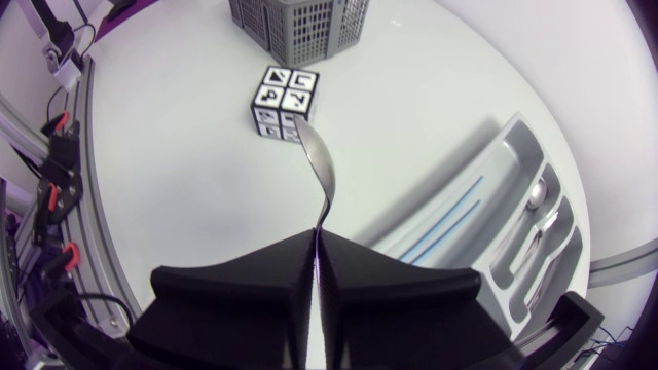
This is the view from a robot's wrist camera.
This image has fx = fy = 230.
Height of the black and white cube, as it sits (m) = 0.06
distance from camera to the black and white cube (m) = 0.23
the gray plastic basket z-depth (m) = 0.25
